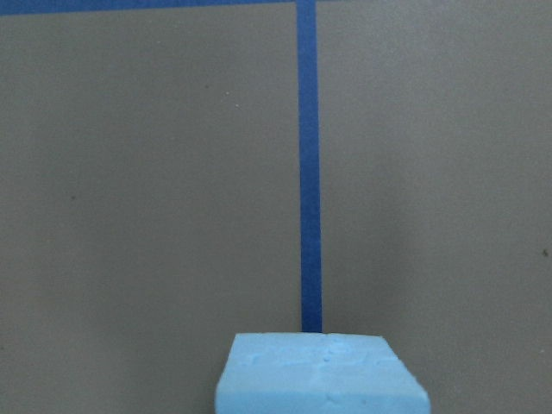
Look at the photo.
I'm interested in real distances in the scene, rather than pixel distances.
How far does point (185, 71) sit from point (511, 109)? Tell me briefly.
Answer: Looks like 165 mm.
Can you measure point (381, 172) to point (72, 235)? Tell me briefly.
Answer: Around 160 mm, point to point.
Estimate the camera's range to point (185, 71). Answer in a sentence.
Answer: It's roughly 206 mm from the lens.
So how far away from us is point (72, 235) in this picture? Tell me briefly.
Answer: 204 mm, roughly.
